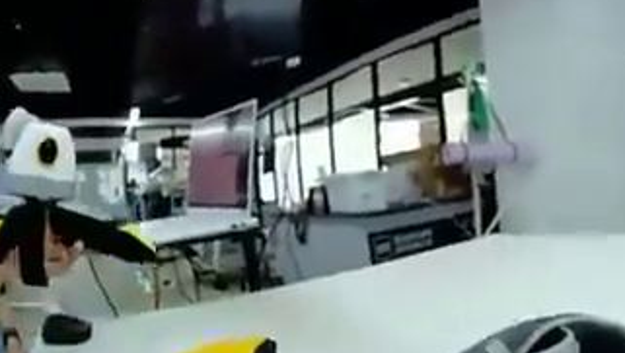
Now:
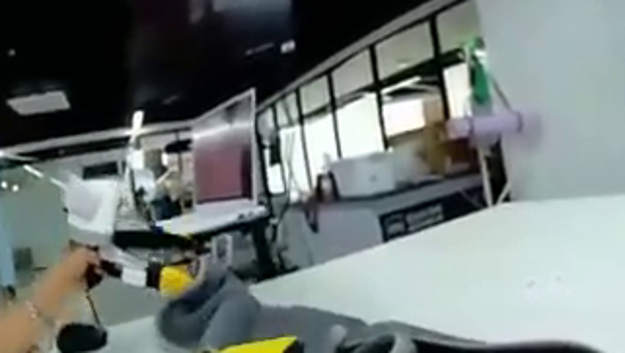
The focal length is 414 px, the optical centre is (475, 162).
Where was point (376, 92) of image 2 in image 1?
[375, 109]
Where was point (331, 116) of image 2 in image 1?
[328, 128]
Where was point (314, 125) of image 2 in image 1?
[310, 136]
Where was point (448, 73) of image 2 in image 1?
[448, 96]
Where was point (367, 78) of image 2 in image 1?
[366, 94]
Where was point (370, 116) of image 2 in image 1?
[367, 132]
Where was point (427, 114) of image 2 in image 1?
[423, 135]
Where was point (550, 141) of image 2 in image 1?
[543, 174]
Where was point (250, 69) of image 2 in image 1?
[253, 76]
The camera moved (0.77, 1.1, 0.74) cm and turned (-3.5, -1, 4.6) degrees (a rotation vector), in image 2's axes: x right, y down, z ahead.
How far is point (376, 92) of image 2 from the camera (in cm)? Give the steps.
Match in image 1: (375, 109)
Lens distortion: small
With the camera's turn undone = (375, 109) rotated by (3.5, 1, -4.6) degrees = (377, 91)
Parallax in x = 377 - 376 = 1 px, too small to triangulate
Depth ≈ 475.5 cm
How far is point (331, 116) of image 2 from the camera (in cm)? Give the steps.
Match in image 1: (328, 128)
Lens distortion: too large to triangulate
Depth ≈ 529.8 cm
